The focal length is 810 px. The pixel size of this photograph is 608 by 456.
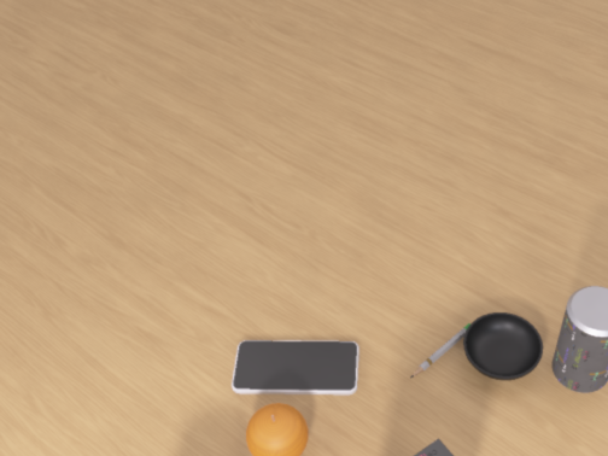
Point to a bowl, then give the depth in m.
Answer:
(503, 346), 0.943 m

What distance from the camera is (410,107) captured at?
1254 mm

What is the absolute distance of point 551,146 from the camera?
3.834ft

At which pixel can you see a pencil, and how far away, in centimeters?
(440, 351), 94.2 centimeters

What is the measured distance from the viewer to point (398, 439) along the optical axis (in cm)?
88.1

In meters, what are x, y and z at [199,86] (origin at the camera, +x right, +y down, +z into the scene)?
(-0.169, -0.231, 1.336)

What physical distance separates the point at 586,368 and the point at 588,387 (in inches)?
1.59

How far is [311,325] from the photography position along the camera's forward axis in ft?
3.268

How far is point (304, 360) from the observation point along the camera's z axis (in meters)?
0.953

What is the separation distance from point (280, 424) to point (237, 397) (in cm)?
11.0

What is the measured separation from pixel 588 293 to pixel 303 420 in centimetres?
33.3

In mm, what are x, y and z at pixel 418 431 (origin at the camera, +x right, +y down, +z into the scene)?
(127, 226, 886)

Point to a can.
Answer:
(590,338)

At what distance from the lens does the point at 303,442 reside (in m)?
0.850

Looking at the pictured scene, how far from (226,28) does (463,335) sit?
0.757 meters

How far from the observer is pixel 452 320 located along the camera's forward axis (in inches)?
38.59

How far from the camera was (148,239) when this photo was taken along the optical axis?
44.01 inches
